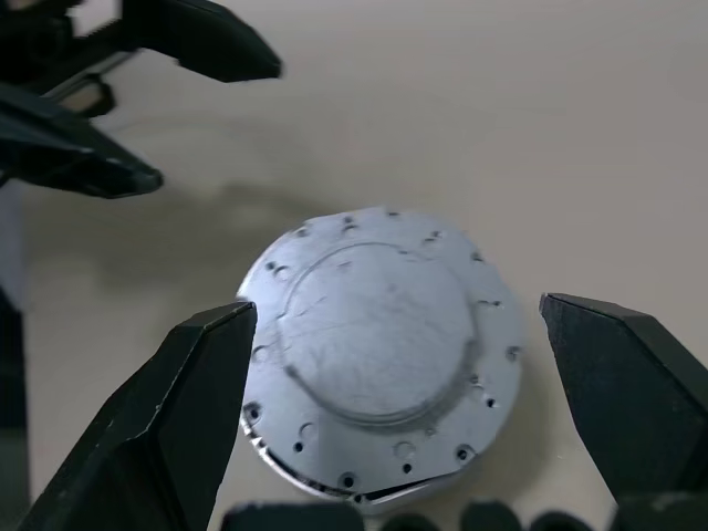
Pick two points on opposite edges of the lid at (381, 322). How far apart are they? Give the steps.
Physical span ≈ 9.3 cm
Endpoints: (378, 208), (386, 509)
Span in the image = sqrt((386 - 378)^2 + (509 - 208)^2) = 301 px
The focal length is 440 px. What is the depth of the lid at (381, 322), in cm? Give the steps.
Distance = focal length * physical span / span in the image = 440 * 9.3 / 301 = 13.6 cm
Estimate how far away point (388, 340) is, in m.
0.13
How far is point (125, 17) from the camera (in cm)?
16.4
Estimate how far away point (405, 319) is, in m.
0.13
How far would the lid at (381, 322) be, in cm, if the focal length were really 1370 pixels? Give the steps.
Distance = focal length * physical span / span in the image = 1370 * 9.3 / 301 = 42.3 cm
